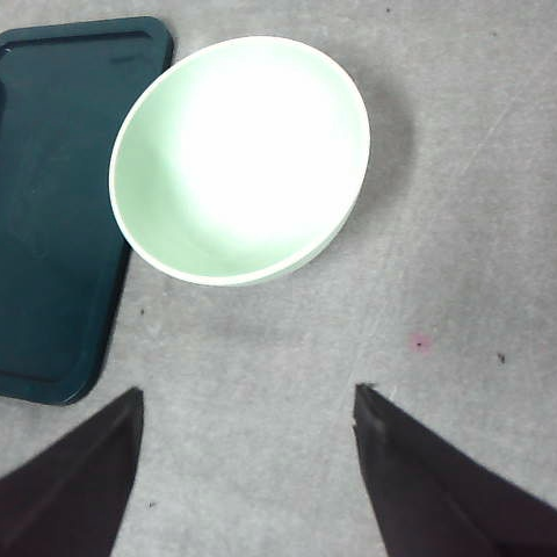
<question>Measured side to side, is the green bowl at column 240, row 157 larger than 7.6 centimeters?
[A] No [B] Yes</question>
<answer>[B]</answer>
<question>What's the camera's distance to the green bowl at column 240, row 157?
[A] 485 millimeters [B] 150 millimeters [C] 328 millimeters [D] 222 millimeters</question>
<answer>[C]</answer>
